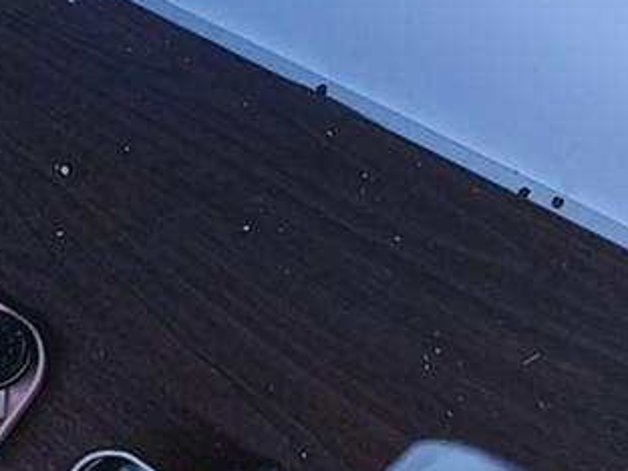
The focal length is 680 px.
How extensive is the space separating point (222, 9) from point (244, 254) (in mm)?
253

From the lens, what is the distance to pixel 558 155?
1.538 feet

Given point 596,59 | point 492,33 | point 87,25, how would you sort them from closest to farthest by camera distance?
point 596,59 < point 492,33 < point 87,25

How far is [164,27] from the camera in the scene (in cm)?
56.4

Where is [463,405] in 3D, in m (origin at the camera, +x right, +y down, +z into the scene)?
(0.082, 0.098, 0.373)

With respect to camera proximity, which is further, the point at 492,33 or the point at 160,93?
the point at 160,93

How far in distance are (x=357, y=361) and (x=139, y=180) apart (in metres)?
0.193

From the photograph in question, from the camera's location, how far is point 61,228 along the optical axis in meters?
0.429

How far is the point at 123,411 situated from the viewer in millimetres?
360

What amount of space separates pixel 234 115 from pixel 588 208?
0.901 feet

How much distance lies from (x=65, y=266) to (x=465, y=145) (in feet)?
0.994

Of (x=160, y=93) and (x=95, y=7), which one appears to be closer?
(x=160, y=93)

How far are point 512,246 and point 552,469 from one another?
0.156 m

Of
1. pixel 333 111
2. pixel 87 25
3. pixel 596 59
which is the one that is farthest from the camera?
pixel 87 25

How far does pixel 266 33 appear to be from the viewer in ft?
1.828

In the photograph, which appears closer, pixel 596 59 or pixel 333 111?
pixel 596 59

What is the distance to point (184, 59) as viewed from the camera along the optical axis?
53.9 centimetres

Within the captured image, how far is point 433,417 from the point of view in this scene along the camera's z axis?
1.211 ft

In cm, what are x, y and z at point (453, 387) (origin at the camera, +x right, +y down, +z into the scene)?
(7.8, 8.8, 38.1)

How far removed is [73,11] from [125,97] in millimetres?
135

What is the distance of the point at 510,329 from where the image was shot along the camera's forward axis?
1.333 feet

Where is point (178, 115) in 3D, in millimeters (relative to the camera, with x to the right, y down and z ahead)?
(-102, -87, 499)

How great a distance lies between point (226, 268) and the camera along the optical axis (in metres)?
0.421
